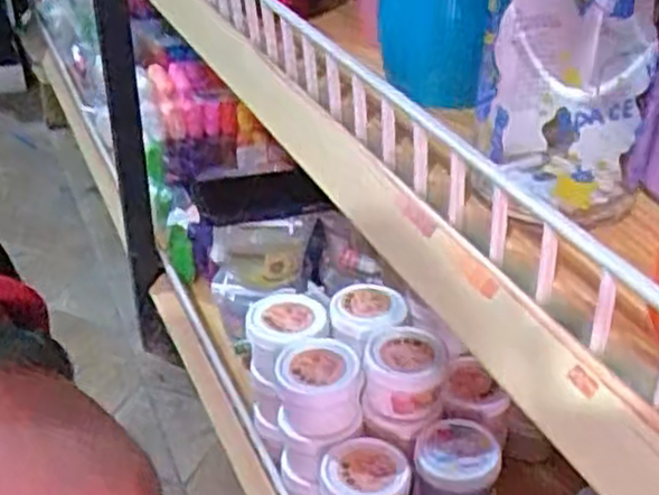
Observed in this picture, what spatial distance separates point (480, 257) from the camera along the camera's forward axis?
1.021 feet

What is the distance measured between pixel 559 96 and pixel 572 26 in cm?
3.3

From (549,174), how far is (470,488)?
34.5cm

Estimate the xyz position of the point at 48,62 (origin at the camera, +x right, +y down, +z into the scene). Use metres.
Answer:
(-0.537, -0.355, 1.651)

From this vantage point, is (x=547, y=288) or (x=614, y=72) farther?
(x=614, y=72)

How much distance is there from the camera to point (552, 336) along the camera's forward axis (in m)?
0.271

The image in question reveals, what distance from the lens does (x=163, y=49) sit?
3.818 ft

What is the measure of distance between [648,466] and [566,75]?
0.177 metres

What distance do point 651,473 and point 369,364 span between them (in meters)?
0.413

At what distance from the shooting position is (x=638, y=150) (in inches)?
12.59

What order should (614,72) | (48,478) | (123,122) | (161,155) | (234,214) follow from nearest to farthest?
1. (48,478)
2. (614,72)
3. (234,214)
4. (123,122)
5. (161,155)

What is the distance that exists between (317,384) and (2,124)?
4.415ft

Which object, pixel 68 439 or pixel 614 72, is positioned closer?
pixel 68 439

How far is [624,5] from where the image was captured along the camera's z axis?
273 mm

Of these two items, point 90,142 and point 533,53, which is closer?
point 533,53

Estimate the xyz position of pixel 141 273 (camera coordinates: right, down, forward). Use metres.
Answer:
(-0.232, 0.033, 1.044)

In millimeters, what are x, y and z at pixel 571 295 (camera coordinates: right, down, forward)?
(87, 17, 287)

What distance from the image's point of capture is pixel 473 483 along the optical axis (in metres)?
0.602

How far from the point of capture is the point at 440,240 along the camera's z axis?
33.0 cm

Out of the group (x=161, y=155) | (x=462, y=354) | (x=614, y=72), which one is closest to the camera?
(x=614, y=72)

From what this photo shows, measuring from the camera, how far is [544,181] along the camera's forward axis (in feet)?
1.093

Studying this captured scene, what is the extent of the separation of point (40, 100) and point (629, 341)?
1615 millimetres

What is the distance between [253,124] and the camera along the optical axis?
1105 millimetres
